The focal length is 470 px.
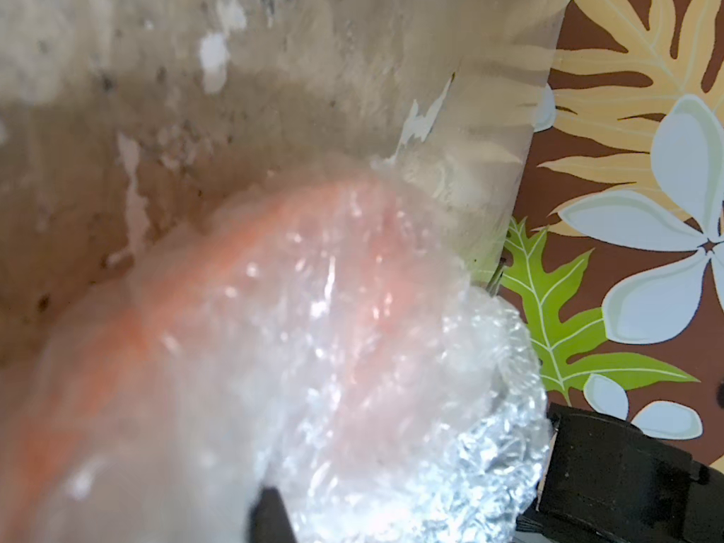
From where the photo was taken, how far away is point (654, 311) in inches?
24.28

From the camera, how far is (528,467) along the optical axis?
0.16 metres

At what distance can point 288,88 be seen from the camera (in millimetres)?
86

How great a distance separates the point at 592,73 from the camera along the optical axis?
574 millimetres

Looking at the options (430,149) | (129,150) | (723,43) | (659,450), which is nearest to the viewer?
(129,150)

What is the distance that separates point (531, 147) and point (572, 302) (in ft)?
0.59

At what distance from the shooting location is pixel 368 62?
4.55 inches

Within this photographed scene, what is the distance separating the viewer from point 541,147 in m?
0.61

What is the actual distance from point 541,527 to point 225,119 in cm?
40.2

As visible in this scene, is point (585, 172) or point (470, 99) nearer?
point (470, 99)

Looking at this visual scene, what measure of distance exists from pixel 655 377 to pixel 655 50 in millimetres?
333

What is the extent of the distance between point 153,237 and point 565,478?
0.38 m

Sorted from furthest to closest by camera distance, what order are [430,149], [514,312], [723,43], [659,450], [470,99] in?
[723,43]
[659,450]
[470,99]
[430,149]
[514,312]

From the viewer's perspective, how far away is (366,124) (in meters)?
0.12

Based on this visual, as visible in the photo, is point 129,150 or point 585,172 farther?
point 585,172

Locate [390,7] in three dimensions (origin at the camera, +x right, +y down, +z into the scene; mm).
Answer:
(6, -61, 118)

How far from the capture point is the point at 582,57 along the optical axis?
0.57 m

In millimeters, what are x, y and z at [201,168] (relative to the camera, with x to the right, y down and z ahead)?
(-25, -15, 69)

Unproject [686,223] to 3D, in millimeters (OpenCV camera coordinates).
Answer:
(324, -50, 586)

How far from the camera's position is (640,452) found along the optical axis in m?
0.38

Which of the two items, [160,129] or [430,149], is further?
[430,149]

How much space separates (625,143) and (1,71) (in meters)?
0.63

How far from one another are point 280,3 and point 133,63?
33 mm
